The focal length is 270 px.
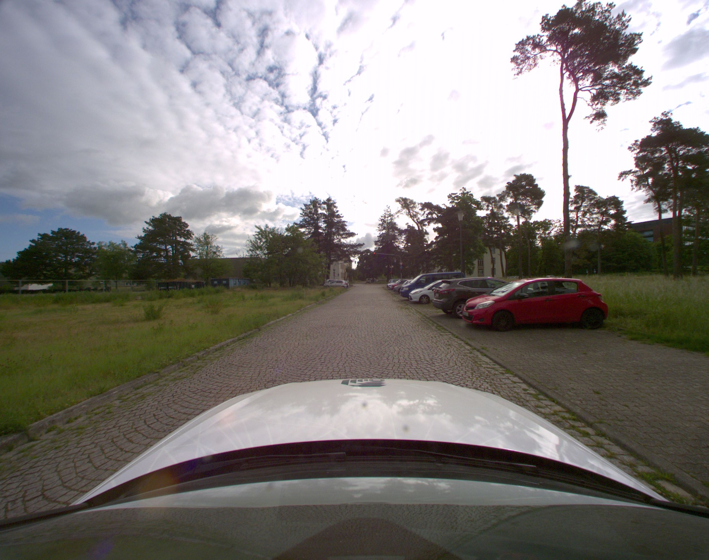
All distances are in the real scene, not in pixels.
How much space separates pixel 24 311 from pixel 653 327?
28.4m

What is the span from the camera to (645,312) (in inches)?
299

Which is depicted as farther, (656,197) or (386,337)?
(656,197)

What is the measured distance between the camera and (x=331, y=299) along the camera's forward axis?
22.1m

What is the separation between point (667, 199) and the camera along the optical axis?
119 feet

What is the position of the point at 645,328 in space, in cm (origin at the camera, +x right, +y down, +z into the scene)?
(719, 124, 668)

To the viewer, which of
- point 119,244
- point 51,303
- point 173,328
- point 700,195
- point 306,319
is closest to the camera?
point 173,328

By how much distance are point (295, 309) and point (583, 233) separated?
73594 millimetres

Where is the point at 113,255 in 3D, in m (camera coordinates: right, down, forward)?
(-61.56, -5.58, 66.52)

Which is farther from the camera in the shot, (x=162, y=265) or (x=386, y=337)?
(x=162, y=265)

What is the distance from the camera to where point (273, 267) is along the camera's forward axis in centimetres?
3951

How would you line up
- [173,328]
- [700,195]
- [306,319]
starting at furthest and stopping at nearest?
[700,195] → [306,319] → [173,328]

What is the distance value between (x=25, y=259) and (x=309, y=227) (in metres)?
68.6

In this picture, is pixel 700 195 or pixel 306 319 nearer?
pixel 306 319

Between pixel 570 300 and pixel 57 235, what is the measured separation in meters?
104

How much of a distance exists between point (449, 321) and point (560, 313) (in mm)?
3294

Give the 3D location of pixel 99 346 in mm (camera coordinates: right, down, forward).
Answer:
(-6279, 1629, 6407)

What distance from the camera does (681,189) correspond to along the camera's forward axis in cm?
3079

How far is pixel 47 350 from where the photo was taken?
5.85m

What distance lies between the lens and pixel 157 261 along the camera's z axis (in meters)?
58.4

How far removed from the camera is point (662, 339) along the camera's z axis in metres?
5.92

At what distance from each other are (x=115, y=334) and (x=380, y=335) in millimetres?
7418

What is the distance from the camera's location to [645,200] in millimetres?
38183
